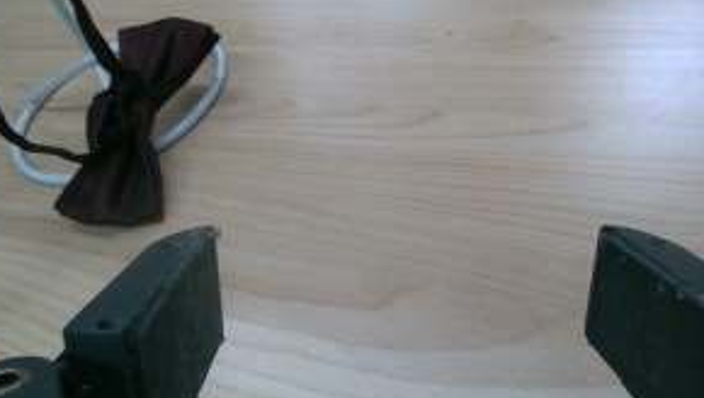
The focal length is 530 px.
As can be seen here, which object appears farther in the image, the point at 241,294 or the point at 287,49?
the point at 287,49

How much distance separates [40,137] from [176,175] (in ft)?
0.377

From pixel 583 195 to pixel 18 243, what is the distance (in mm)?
263

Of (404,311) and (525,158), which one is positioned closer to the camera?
(404,311)

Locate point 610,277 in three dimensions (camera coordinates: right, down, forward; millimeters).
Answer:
(45, 14, 91)

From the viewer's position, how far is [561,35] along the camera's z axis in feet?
0.885

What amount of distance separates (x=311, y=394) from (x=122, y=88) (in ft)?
0.566

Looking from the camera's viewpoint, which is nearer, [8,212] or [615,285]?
[615,285]

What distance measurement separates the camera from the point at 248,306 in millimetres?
204

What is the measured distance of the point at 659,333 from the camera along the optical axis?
78 millimetres

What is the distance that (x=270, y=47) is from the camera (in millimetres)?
326

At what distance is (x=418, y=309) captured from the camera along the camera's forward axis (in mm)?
187

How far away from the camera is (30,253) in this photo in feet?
0.837

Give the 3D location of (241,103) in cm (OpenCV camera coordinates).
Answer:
(-6.0, -5.2, 29.4)

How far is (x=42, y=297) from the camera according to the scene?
0.234 m

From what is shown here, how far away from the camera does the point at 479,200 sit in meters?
0.213

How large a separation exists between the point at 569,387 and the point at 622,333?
0.267 feet
